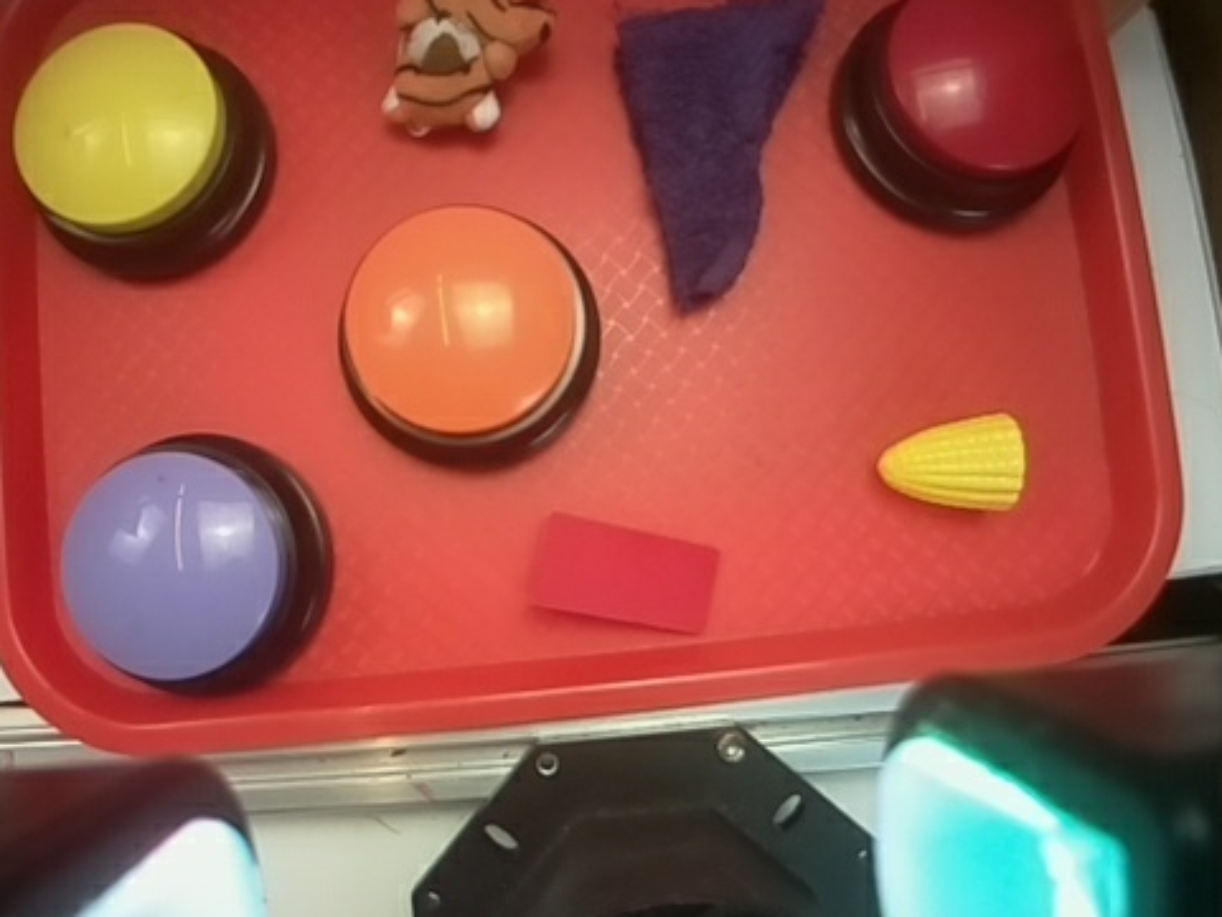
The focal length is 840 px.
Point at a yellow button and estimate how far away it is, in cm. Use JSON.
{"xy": [123, 115], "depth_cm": 26.3}
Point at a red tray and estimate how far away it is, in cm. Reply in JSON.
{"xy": [732, 428], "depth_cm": 29.5}
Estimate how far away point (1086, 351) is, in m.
0.300
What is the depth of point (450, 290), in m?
0.262
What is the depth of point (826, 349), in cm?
29.7
